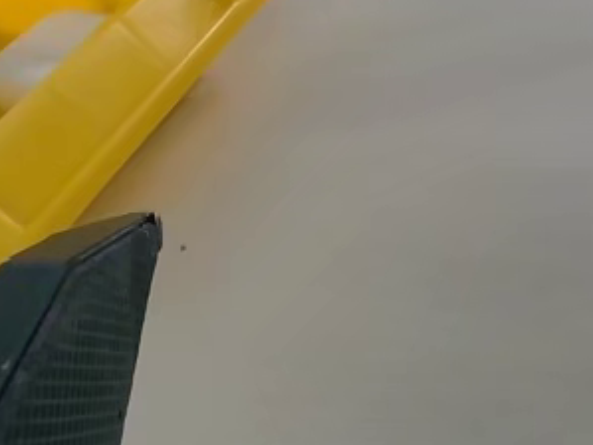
- Which of the spot at pixel (x=147, y=227) or the spot at pixel (x=66, y=406) is the shorter distance from the camera?
- The spot at pixel (x=66, y=406).
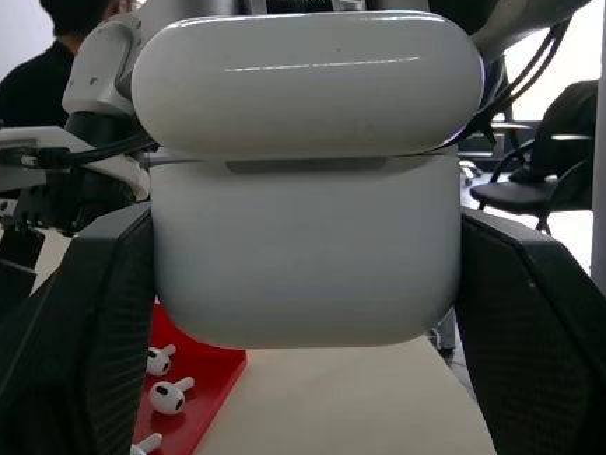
- Which of the spot at pixel (x=121, y=158) or the spot at pixel (x=213, y=263) is the shorter distance from the camera?
- The spot at pixel (x=213, y=263).
